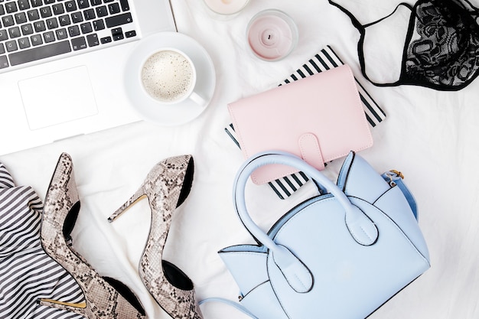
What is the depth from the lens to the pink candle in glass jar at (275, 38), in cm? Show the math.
Edge pixels: (272, 9), (272, 61)
Actual size across the view ≈ 9.1 cm
Apparent size = 61 − 9 = 52 px
Focal length ≈ 430 px
Distance = focal length × actual size / apparent size = 430 × 9.1 / 52 = 75.2 cm
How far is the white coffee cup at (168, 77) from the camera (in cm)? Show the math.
Edge pixels: (139, 77), (196, 77)
Actual size across the view ≈ 9.0 cm
Apparent size = 196 − 139 = 57 px
Distance = focal length × actual size / apparent size = 430 × 9.0 / 57 = 67.9 cm
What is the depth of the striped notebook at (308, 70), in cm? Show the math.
Edge pixels: (237, 147), (343, 61)
Actual size across the view ≈ 23.5 cm
Apparent size = √((343 − 237)² + (147 − 61)²) = 136 px
Distance = focal length × actual size / apparent size = 430 × 23.5 / 136 = 74.3 cm
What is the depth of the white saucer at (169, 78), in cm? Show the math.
Edge pixels: (169, 31), (169, 125)
Actual size across the view ≈ 15.5 cm
Apparent size = 125 − 31 = 94 px
Distance = focal length × actual size / apparent size = 430 × 15.5 / 94 = 70.9 cm
